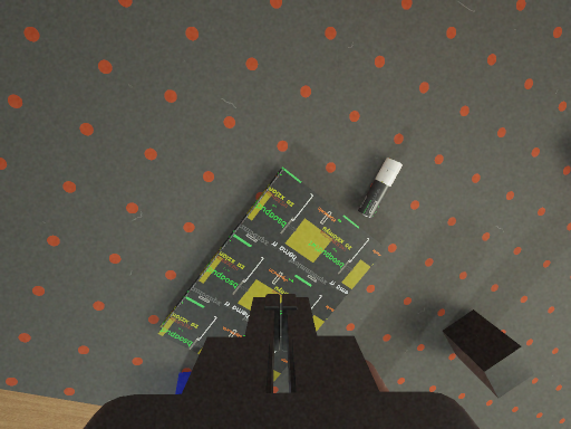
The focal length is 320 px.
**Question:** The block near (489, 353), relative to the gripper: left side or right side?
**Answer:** The answer is right.

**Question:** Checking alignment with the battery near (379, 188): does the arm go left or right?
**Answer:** Easy: right.

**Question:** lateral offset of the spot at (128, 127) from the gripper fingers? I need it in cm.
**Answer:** Should be 14.0 centimeters left.

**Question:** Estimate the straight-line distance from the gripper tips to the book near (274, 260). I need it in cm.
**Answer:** Around 19.7 centimeters, I'd say.

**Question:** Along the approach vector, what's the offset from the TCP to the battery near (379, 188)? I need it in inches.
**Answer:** 7.8 inches or so.

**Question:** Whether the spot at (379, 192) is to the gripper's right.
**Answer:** Yes.

